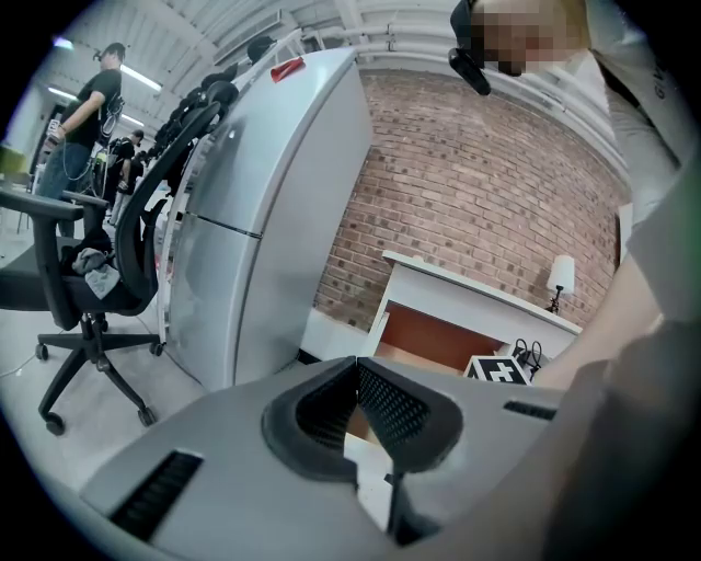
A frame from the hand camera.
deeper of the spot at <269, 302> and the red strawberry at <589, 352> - red strawberry not visible
the spot at <314, 321> distance from lens - 96.6cm
the spot at <260, 329> vs the spot at <243, 339> nearer - the spot at <243, 339>
dist the brick wall at <493, 207> to the spot at <402, 165> - 57.7cm
